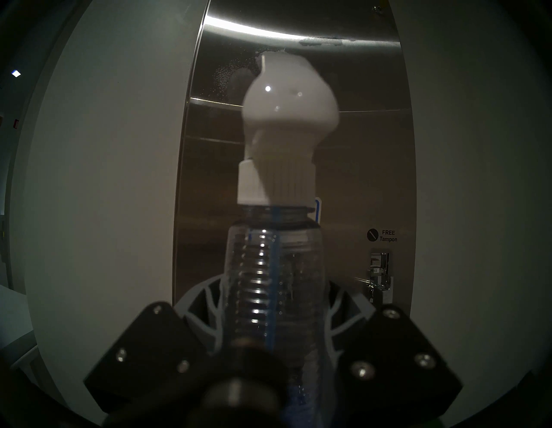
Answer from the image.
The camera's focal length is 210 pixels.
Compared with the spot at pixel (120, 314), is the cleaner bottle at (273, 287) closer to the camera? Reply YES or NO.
YES
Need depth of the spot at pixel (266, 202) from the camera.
8.4 cm
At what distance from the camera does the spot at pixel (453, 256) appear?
34.4 cm
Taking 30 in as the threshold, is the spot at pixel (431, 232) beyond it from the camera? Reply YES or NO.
NO
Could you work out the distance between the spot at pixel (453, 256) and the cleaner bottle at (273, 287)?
42.7 cm
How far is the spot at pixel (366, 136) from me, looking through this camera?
26.1 cm
